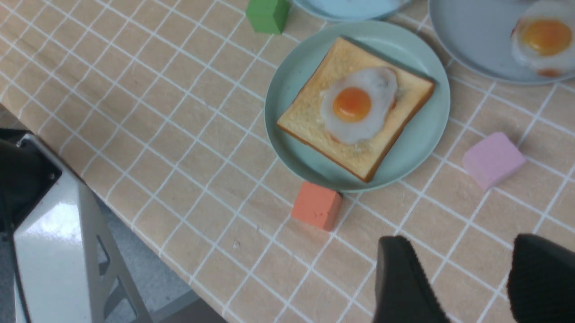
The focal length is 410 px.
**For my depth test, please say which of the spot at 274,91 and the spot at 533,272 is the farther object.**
the spot at 274,91

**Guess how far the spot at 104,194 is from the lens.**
0.482 metres

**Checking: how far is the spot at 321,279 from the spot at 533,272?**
0.300 metres

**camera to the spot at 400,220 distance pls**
0.385 metres

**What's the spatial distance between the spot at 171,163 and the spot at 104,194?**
0.090 metres

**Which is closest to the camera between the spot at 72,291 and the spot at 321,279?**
the spot at 321,279

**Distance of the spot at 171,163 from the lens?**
0.470 metres

